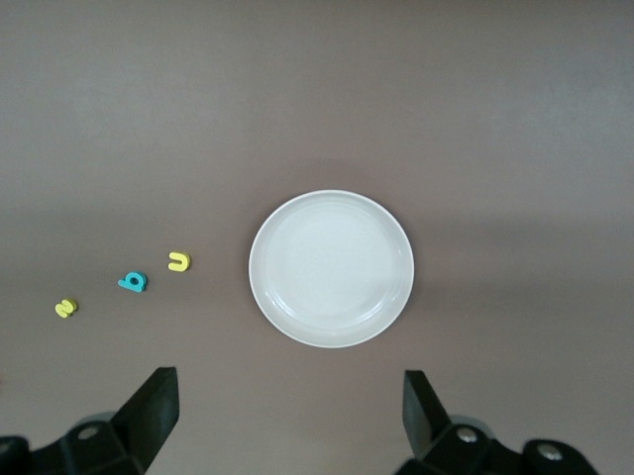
Give me the range from the camera to the spot at column 293, row 76. Give it in millimeters.
That's 437 mm.
Checking: how far is the spot at column 561, row 365 from my camera right now in millimeters?
Maybe 501 mm.
Work out how much farther the spot at column 183, row 345 lies from the camera than the spot at column 566, row 75 does. Give it in millimeters.
92 mm farther.
